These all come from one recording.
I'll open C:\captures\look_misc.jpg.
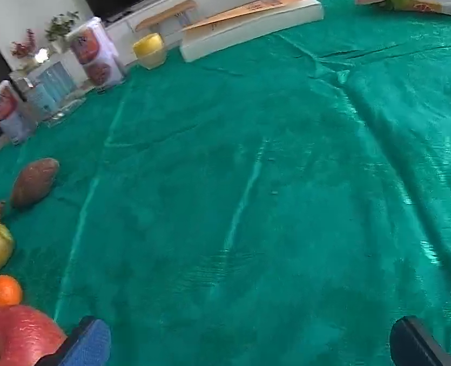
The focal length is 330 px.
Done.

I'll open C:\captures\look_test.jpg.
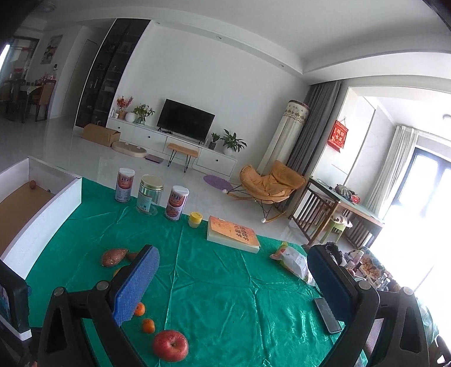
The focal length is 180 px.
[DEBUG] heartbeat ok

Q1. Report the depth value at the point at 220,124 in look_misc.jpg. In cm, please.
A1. 28.7 centimeters

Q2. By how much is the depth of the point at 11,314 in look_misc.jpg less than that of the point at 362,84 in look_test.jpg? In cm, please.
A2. 155.3 centimeters

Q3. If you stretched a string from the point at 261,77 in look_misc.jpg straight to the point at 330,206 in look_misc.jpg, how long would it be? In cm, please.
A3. 19.3 centimeters

